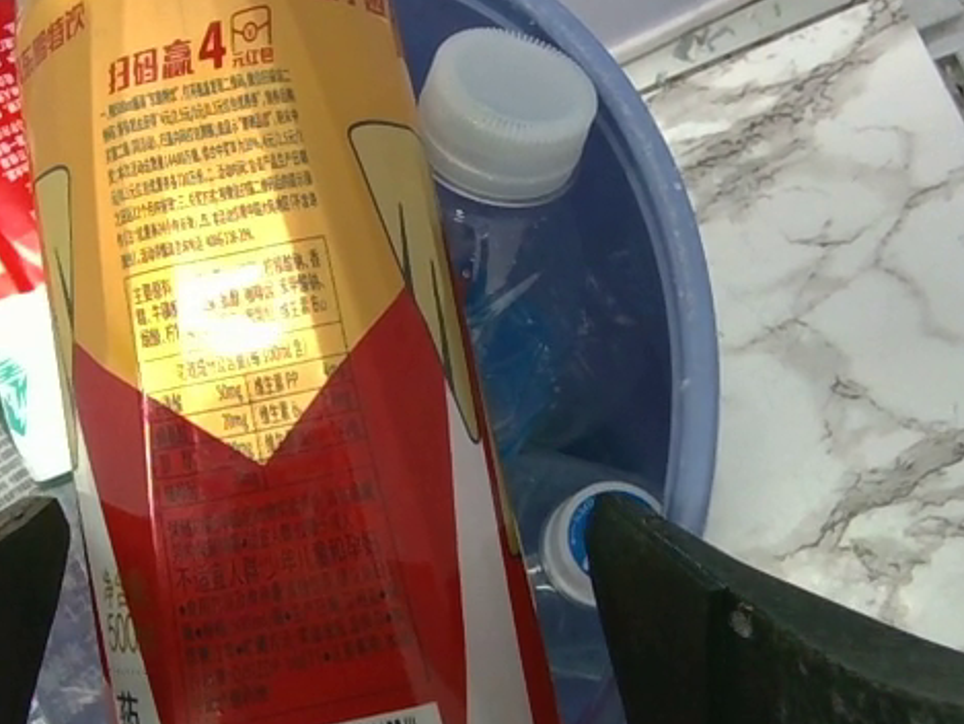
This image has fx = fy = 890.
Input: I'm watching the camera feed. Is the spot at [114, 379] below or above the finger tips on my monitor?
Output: above
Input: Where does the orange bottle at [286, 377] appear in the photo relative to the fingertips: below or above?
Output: above
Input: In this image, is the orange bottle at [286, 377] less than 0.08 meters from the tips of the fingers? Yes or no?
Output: yes
